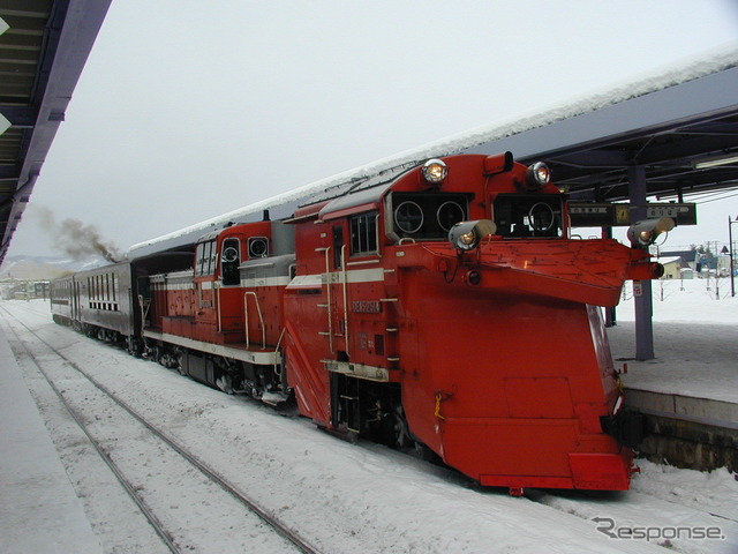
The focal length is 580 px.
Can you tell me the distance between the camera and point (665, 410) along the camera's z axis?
6859mm

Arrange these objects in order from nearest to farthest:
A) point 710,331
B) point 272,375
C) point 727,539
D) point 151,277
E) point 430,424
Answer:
point 727,539 → point 430,424 → point 272,375 → point 710,331 → point 151,277

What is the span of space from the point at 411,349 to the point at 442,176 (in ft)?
6.27

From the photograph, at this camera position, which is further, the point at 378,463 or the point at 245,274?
the point at 245,274

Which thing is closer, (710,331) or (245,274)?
(245,274)

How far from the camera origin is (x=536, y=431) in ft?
18.2

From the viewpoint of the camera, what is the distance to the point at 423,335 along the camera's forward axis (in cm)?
600

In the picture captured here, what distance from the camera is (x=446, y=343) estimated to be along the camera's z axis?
5.86m

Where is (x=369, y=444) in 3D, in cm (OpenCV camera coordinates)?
(1, 229, 796)

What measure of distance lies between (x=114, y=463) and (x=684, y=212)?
9.90m

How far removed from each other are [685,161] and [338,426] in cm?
745

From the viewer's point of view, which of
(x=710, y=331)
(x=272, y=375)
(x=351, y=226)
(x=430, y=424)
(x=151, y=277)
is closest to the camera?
(x=430, y=424)

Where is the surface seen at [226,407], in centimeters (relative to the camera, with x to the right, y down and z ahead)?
(-265, 244, 1085)

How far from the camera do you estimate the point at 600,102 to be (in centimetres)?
850

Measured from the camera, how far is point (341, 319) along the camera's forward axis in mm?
7539

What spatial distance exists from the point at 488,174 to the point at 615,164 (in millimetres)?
4471

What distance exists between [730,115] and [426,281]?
4.33 meters

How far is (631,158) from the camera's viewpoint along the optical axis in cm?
1007

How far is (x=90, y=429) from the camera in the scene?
978cm

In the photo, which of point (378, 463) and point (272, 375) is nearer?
point (378, 463)

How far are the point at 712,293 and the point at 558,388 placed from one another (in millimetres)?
31977

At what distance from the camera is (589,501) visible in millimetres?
5637

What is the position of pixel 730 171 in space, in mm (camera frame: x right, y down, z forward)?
(7515, -2193, 12117)
